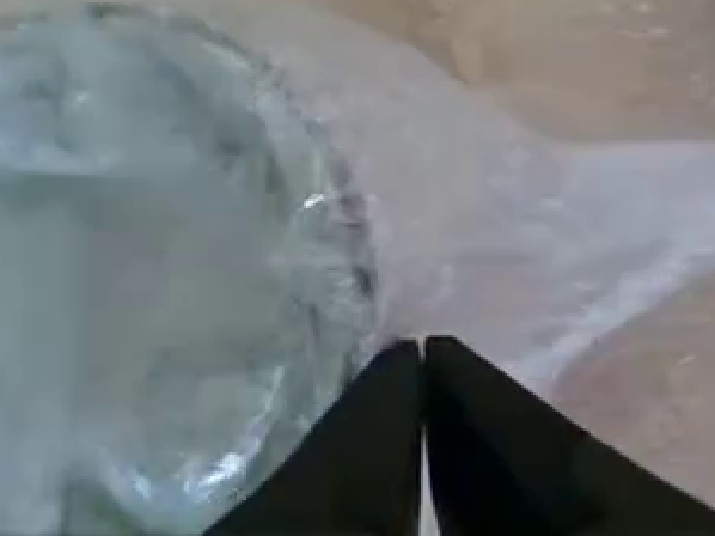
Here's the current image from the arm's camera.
The mug located at [111, 242] sits 20.7 cm from the camera.
The mug located at [111, 242] and the spot at pixel [673, 80] sit about 18.0 cm from each other.
Measured in 3D, the distance from the spot at pixel [410, 424] to the spot at pixel [563, 345] is 16.1 cm.
Of the two, the spot at pixel [77, 376] and the spot at pixel [563, 159], the one nearest the camera is the spot at pixel [77, 376].
In this photo, of the spot at pixel [335, 77] and the spot at pixel [410, 424], the one closer to the camera is the spot at pixel [410, 424].
The spot at pixel [673, 80] sits 24.7 cm from the camera.
